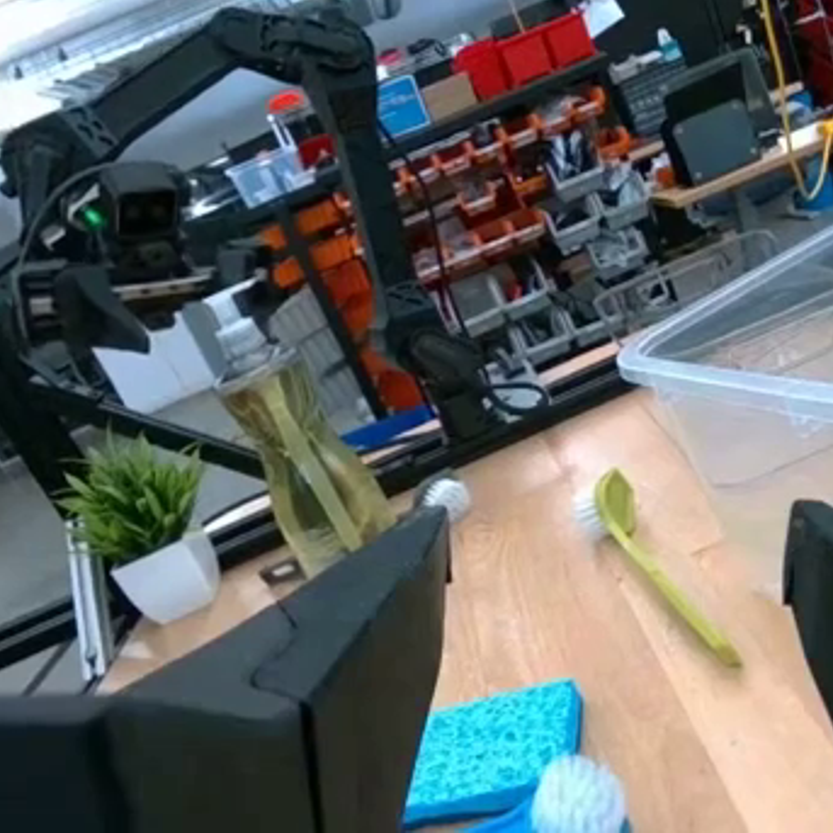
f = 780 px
quick check: the blue sponge located at (496, 737) left or right of the tool tip -> left
Need the vertical delta between the gripper's pointing axis and the blue sponge located at (496, 737) in end-effector coordinates. [centimeters] Just the number. Use signs: + is up. -> -23
Moving forward 39 cm along where it's aimed, does the hand stay short of the blue sponge located at (496, 737)? -> No.
